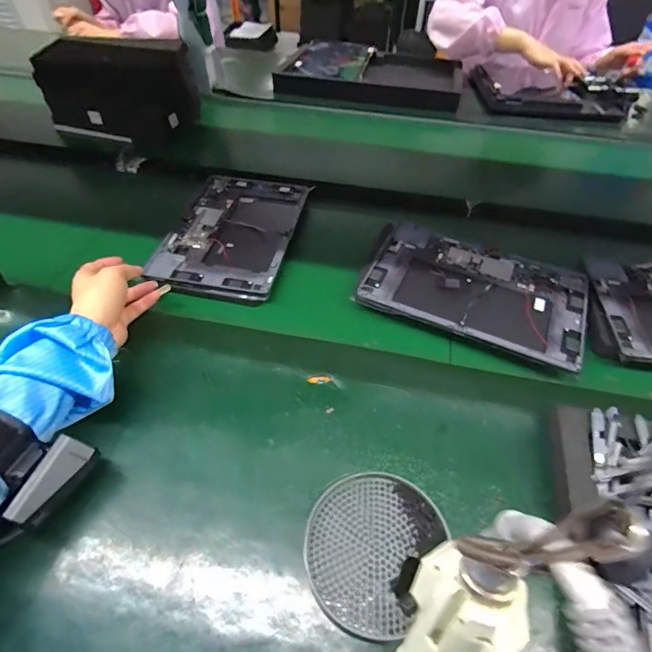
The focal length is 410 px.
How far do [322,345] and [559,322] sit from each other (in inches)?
10.93

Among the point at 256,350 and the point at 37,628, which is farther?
the point at 256,350

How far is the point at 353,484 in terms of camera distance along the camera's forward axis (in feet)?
1.181

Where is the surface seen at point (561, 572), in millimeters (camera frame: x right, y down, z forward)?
(58, 60, 101)

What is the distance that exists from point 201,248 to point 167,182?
0.988 ft

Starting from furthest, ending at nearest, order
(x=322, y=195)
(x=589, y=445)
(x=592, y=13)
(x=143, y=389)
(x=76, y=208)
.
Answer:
(x=592, y=13)
(x=76, y=208)
(x=322, y=195)
(x=143, y=389)
(x=589, y=445)

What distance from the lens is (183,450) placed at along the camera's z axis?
1.270ft

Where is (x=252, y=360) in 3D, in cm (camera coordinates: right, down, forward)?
(-8.0, 3.8, 45.1)

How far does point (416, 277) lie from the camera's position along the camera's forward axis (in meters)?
0.521

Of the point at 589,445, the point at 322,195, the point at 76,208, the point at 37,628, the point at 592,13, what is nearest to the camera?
the point at 37,628

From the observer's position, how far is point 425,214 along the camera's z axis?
66.2 centimetres

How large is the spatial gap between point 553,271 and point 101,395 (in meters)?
0.534

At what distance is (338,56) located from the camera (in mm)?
1054

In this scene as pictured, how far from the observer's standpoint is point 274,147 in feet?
2.928

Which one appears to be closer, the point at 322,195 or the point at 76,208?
the point at 322,195

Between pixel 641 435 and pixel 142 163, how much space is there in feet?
2.594

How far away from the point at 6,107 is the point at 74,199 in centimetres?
31.8

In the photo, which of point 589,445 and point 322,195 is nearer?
point 589,445

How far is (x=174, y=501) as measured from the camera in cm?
35.5

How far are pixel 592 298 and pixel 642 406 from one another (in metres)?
0.138

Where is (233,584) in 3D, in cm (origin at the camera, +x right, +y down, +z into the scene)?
(-7.2, 20.2, 32.2)

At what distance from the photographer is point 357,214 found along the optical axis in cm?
67.0

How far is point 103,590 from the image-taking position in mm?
315
